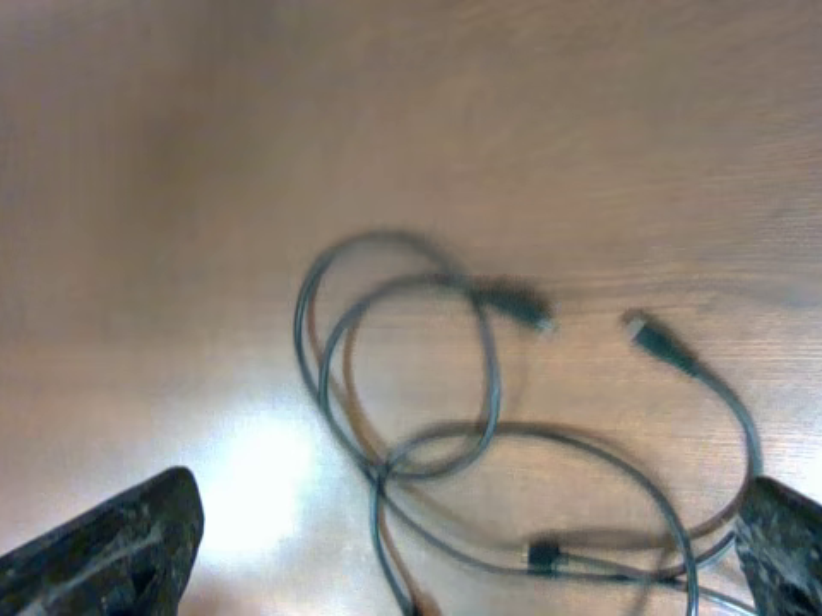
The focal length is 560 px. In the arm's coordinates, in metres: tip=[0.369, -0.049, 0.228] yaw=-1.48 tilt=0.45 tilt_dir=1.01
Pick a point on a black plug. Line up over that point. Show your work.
Black plug: at (653, 336)
Where the gripper would land: (628, 304)
Error right in the picture ≈ 0.014 m
Error up in the picture ≈ -0.017 m
Picture right, in the arm's axes = (cos(yaw), sin(yaw)) = (cos(-1.48), sin(-1.48)) = (0.091, -0.996)
Picture up, in the arm's axes = (-sin(yaw), cos(yaw)) = (0.996, 0.091)
Move = error right × picture right + error up × picture up = 0.014 × (0.091, -0.996) + (-0.017) × (0.996, 0.091) = (-0.016, -0.015) m
New position = tip + move = (0.369, -0.049) + (-0.016, -0.015) = (0.353, -0.064) m
Distance to move = √((-0.016)² + (-0.015)²) = 0.022 m
Lined up before moving (within 0.02 m)? 0.022 ≥ 0.02, so no
